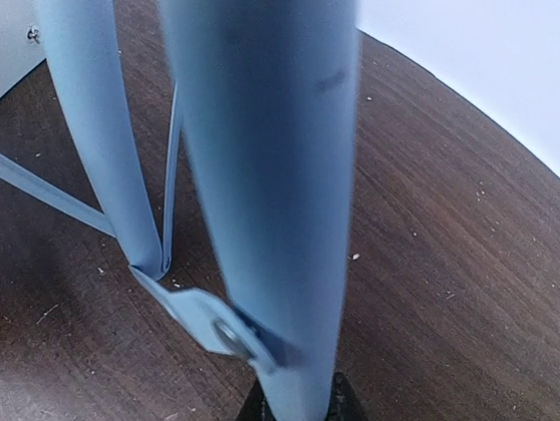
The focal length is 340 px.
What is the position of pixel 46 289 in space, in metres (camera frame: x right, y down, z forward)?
(-0.142, 0.048, 0.168)

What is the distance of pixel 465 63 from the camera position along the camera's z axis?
35.3 cm

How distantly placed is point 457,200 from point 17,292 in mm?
334

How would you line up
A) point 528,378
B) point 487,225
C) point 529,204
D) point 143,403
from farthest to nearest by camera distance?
point 529,204, point 487,225, point 528,378, point 143,403

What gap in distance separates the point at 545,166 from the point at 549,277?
17.0 centimetres

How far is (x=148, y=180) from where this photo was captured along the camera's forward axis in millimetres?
224

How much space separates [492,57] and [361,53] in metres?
0.17

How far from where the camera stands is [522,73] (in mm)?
307

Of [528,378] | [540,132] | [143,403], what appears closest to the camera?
[143,403]

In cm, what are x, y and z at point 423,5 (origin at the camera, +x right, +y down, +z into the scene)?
(18.2, -26.3, 35.0)

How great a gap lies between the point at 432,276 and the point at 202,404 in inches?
6.59

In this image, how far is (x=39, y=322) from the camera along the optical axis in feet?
0.51

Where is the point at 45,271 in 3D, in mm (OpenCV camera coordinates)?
(-147, 38, 174)

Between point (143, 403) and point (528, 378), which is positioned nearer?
point (143, 403)

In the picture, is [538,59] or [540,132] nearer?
[538,59]

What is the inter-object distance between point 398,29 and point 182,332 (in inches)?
17.17

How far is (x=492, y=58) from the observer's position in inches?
12.79

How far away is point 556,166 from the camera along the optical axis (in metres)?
0.32

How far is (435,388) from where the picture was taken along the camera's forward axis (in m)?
0.17

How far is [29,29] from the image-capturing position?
24.6 cm

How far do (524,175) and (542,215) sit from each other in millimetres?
53

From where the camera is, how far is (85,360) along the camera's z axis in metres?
0.15
